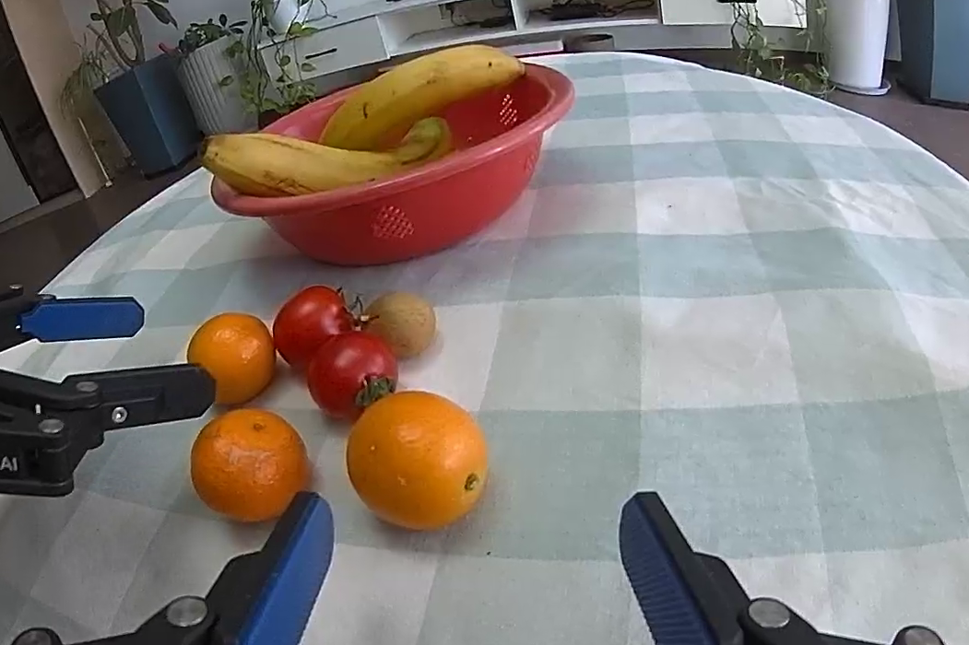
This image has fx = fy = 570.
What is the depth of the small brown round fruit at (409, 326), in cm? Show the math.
Physical size ≈ 2.5 cm
Edges: (378, 298), (429, 345)
Size in the image = √((429 - 378)² + (345 - 298)²) = 69 px
Distance from the camera = focal length · physical size / size in the image = 570 · 2.5 / 69 = 20.7 cm
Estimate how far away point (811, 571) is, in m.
0.118
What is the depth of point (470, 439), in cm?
14.7
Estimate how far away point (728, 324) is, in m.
0.189
